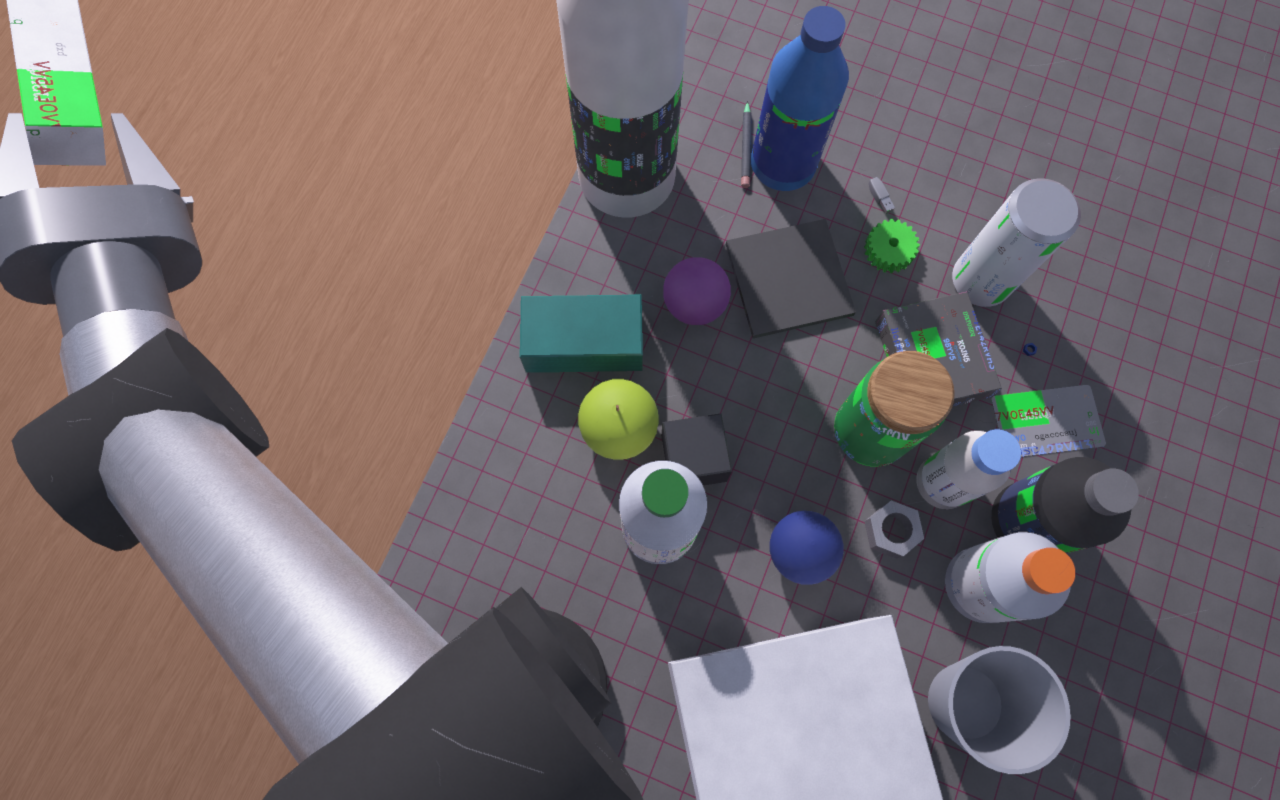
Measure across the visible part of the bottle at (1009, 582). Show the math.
True span: about 5.8 cm
Edges: (1005, 536), (1014, 620)
Span in the image = sqrt((1014 - 1005)^2 + (620 - 536)^2) = 84 px
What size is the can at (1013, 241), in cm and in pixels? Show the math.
True span: about 12.2 cm
Edges: (964, 291), (1067, 188)
Span in the image = sqrt((1067 - 964)^2 + (291 - 188)^2) = 146 px
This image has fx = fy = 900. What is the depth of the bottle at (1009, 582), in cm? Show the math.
Depth = focal length * true span / span in the image = 900 * 5.8 / 84 = 62.1 cm
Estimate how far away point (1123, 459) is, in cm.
75.1
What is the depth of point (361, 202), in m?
1.814
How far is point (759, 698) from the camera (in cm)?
62.5
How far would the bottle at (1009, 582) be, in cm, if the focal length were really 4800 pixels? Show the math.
Depth = focal length * true span / span in the image = 4800 * 5.8 / 84 = 331.4 cm
